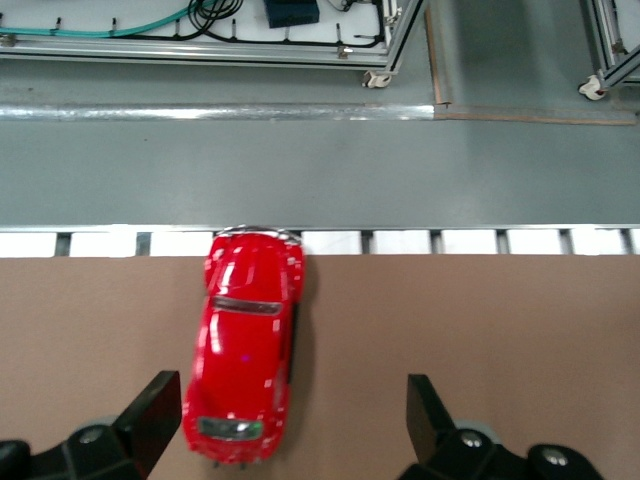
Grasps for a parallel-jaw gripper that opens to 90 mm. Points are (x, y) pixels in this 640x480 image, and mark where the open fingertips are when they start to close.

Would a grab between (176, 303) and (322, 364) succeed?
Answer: Yes

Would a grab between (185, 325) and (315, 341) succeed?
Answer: Yes

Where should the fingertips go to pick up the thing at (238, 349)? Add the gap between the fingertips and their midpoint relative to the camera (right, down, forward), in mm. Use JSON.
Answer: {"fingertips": [[183, 331], [317, 338]], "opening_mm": 64, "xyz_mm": [-35, 45, 187]}

